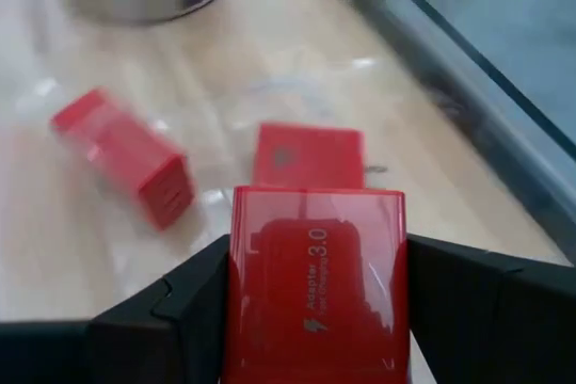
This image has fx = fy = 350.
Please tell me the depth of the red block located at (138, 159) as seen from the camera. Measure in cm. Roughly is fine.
roughly 15 centimeters
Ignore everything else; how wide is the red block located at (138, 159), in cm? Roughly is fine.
roughly 3 centimeters
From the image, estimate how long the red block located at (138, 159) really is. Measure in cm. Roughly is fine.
roughly 7 centimeters
